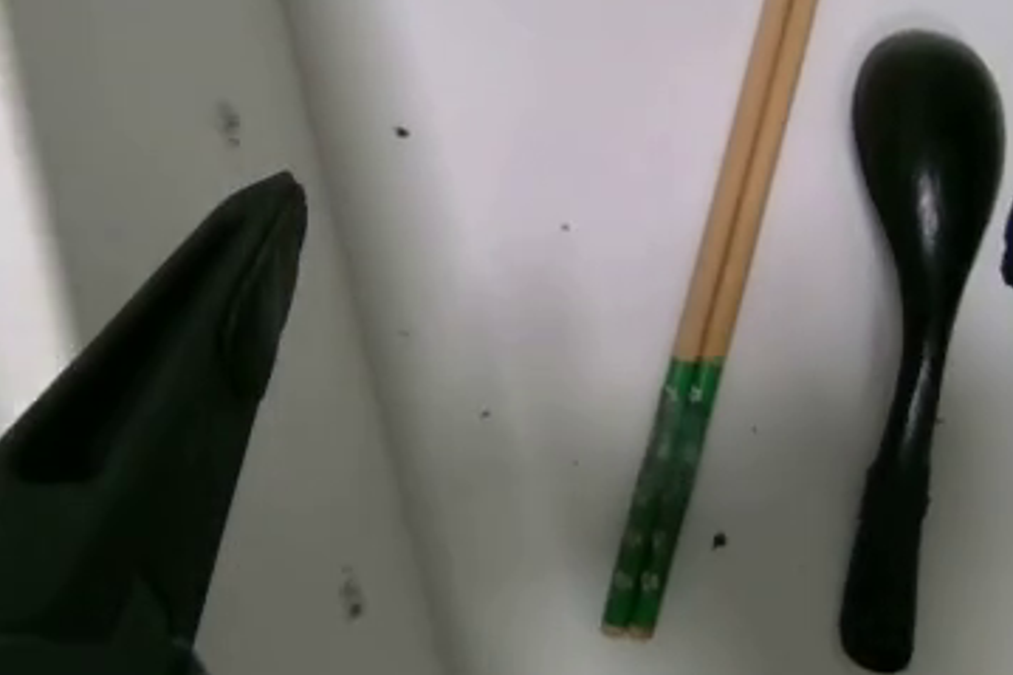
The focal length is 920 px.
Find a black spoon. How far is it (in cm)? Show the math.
Position in the image: (924, 103)
Opposite edges: (918, 553), (930, 36)
Size in the image = √((930 − 918)² + (553 − 36)²) = 517 px
Real size ≈ 12.6 cm
Depth = focal length × real size / size in the image = 920 × 12.6 / 517 = 22.4 cm
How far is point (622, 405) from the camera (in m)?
0.238
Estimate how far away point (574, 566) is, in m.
0.239
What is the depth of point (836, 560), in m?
0.231
